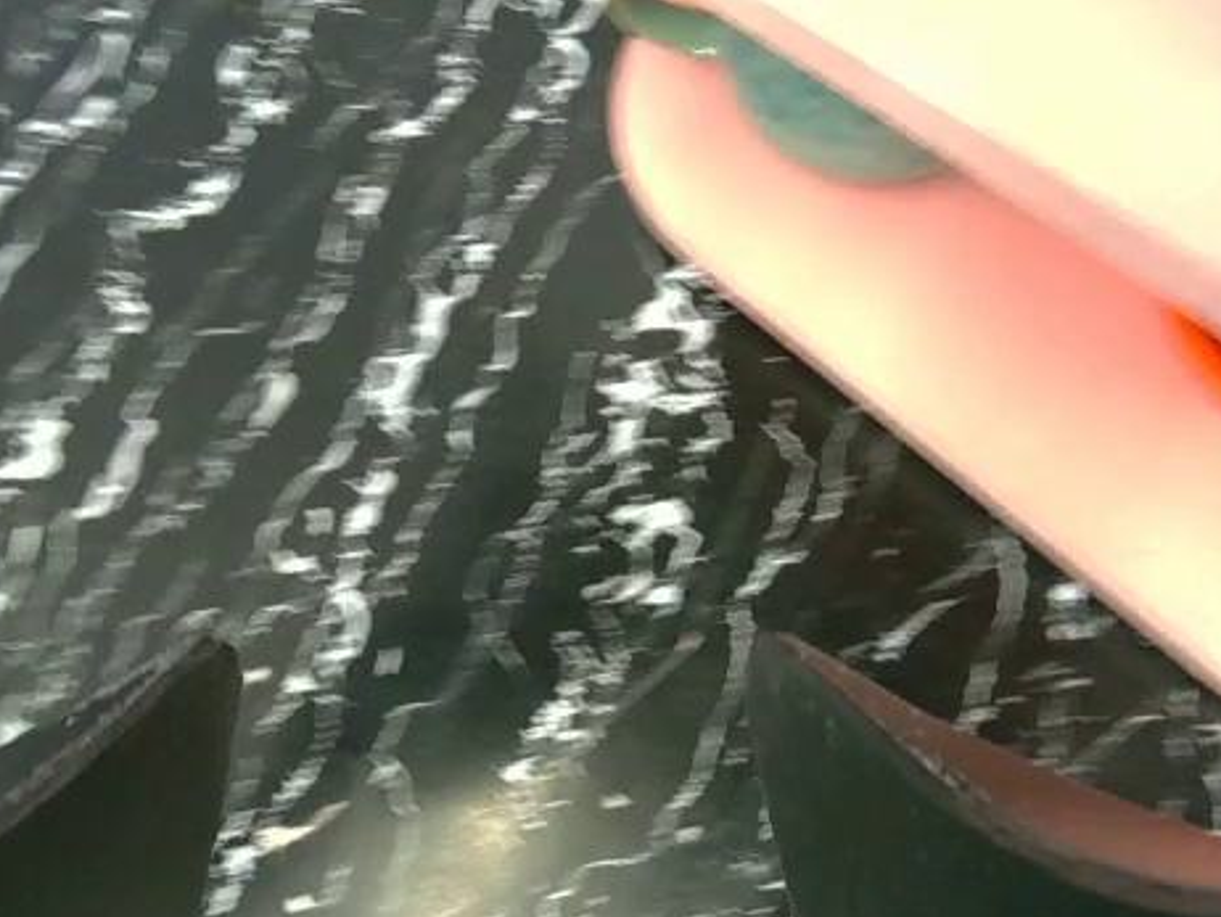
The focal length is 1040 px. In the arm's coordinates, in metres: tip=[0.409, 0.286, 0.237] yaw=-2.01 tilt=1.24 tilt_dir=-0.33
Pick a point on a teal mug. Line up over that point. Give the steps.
Teal mug: at (810, 120)
Spot straight below the gripper: (701, 788)
Offset right in the picture ≈ 0.061 m
Offset up in the picture ≈ 0.192 m
Picture right, in the arm's axes = (cos(yaw), sin(yaw)) = (cos(-2.01), sin(-2.01)) = (-0.425, -0.905)
Picture up, in the arm's axes = (-sin(yaw), cos(yaw)) = (0.905, -0.425)
Move = offset right × picture right + offset up × picture up = 0.061 × (-0.425, -0.905) + 0.192 × (0.905, -0.425) = (0.148, -0.137) m
Goal = tip + move = (0.409, 0.286) + (0.148, -0.137) = (0.557, 0.149) m
Distance to move = √(0.148² + (-0.137)²) = 0.202 m
Lined up to begin with (within 0.02 m)? 0.202 ≥ 0.02, so no
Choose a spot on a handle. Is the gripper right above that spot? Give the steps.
Handle: at (691, 30)
Spot straight below the gripper: (701, 788)
Offset right in the picture ≈ 0.026 m
Offset up in the picture ≈ 0.254 m
Picture right, in the arm's axes = (cos(yaw), sin(yaw)) = (cos(-2.01), sin(-2.01)) = (-0.425, -0.905)
Picture up, in the arm's axes = (-sin(yaw), cos(yaw)) = (0.905, -0.425)
Move = offset right × picture right + offset up × picture up = 0.026 × (-0.425, -0.905) + 0.254 × (0.905, -0.425) = (0.219, -0.131) m
Goal = tip + move = (0.409, 0.286) + (0.219, -0.131) = (0.628, 0.155) m
Distance to move = √(0.219² + (-0.131)²) = 0.255 m
Lined up (within 0.02 m)? 0.255 ≥ 0.02, so no
